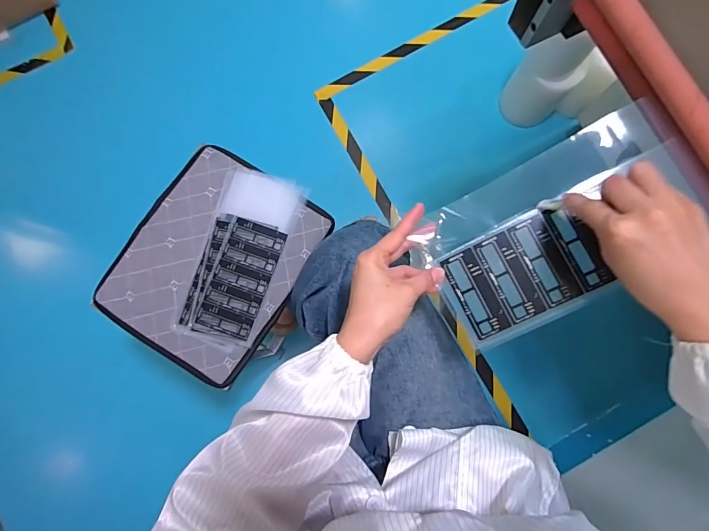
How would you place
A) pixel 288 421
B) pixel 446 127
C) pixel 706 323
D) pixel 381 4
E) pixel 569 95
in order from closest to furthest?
pixel 706 323 → pixel 288 421 → pixel 569 95 → pixel 446 127 → pixel 381 4

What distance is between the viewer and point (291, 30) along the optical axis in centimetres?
202.6

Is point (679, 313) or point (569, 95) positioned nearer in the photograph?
point (679, 313)

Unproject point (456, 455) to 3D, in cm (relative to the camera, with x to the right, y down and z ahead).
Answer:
(10.7, 20.1, 42.5)

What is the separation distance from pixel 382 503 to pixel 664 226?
0.346 metres

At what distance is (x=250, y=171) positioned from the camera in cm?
66.4

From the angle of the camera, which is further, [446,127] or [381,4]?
[381,4]

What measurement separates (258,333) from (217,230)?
0.179 metres

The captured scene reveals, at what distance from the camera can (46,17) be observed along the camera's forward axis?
1.215 meters

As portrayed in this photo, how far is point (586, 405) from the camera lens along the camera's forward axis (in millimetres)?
1001

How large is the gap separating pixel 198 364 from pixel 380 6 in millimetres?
2156

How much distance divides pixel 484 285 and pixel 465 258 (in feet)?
0.106

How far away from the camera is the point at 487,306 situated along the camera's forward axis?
0.399 metres

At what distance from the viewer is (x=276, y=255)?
64.3cm

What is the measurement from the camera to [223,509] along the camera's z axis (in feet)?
1.109

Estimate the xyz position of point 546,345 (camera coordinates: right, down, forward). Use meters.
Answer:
(0.493, 0.205, 1.032)

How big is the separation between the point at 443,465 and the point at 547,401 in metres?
0.744

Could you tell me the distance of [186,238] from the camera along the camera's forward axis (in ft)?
2.150

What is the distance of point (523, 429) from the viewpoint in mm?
1026

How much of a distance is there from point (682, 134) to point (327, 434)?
421 mm

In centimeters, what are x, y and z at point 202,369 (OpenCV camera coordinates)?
(-23.8, 16.3, 62.9)

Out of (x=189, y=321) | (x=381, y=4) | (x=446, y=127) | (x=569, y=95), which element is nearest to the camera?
(x=189, y=321)

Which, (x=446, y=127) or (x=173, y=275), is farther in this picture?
(x=446, y=127)
